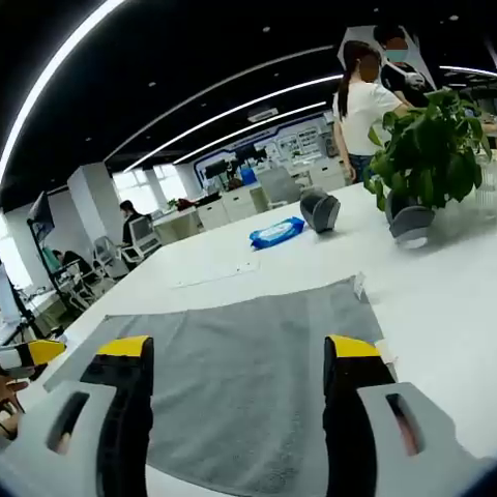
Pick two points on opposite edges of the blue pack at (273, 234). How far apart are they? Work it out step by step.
Physical size ≈ 17.7 cm
Edges: (252, 242), (304, 223)
Size in the image = √((304 − 252)² + (242 − 223)²) = 55 px
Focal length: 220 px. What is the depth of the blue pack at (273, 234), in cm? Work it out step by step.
Depth = focal length × physical size / size in the image = 220 × 17.7 / 55 = 70.8 cm
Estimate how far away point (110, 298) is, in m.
0.792
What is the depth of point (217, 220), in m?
3.003
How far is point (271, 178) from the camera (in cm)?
235.8
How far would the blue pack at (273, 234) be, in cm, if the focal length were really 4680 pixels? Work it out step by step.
Depth = focal length × physical size / size in the image = 4680 × 17.7 / 55 = 1506.1 cm
